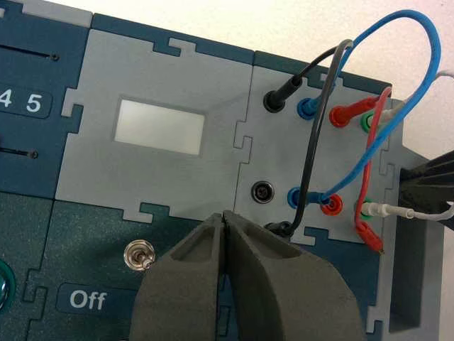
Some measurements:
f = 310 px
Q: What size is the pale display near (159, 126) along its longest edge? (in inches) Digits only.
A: 1.9
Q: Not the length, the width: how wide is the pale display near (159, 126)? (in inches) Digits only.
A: 0.9
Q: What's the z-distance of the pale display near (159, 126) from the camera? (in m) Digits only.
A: 0.174
